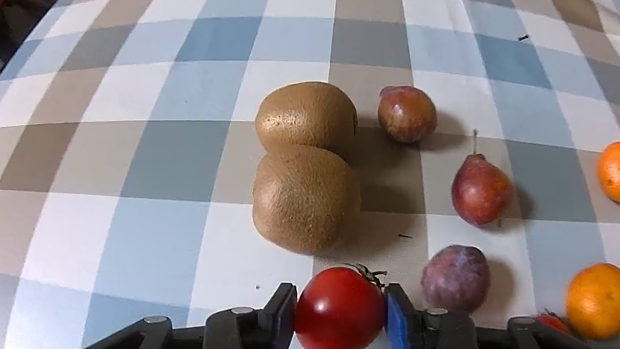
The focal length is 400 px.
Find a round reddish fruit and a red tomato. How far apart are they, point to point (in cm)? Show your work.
Round reddish fruit: at (406, 113), depth ≈ 23.7 cm
Red tomato: at (338, 312), depth ≈ 13.4 cm
Offset across the image ≈ 10.0 cm
Depth offset = 23.7 - 13.4 = 10.3 cm
Total distance = sqrt(offset across the image^2 + depth offset^2) = sqrt(10.0^2 + 10.3^2) = 14.4 cm
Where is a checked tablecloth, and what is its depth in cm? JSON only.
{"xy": [126, 172], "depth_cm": 23.6}
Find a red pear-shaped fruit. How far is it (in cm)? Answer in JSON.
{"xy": [479, 189], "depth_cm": 20.9}
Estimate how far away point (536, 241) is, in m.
0.227
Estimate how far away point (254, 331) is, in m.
0.106
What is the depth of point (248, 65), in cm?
29.0
